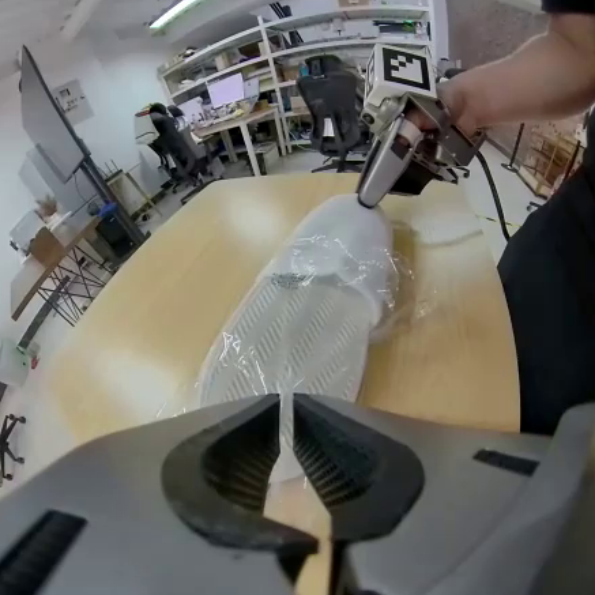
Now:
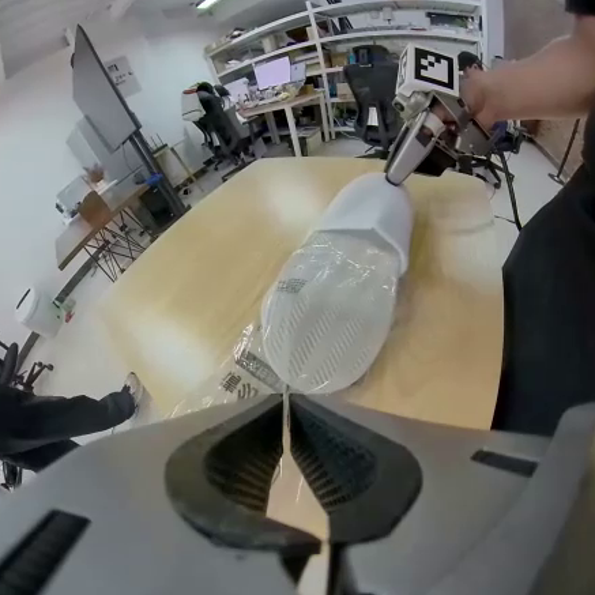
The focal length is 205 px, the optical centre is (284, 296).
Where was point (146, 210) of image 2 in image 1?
[103, 241]
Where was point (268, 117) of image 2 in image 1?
[224, 136]
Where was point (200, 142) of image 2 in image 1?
[156, 165]
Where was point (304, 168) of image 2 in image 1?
[267, 186]
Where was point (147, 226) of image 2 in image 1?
[107, 258]
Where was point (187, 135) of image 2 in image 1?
[142, 159]
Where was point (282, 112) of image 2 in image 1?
[237, 129]
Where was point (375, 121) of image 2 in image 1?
[330, 132]
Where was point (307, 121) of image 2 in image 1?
[262, 137]
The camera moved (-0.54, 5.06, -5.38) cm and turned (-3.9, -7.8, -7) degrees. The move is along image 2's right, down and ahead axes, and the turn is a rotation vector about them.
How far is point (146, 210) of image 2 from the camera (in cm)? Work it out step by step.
Same point in image 1: (103, 241)
Lens distortion: too large to triangulate
Depth by eye ≈ 190.3 cm
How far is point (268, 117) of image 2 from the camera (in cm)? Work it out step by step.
Same point in image 1: (224, 136)
Lens distortion: too large to triangulate
Depth by eye ≈ 272.9 cm
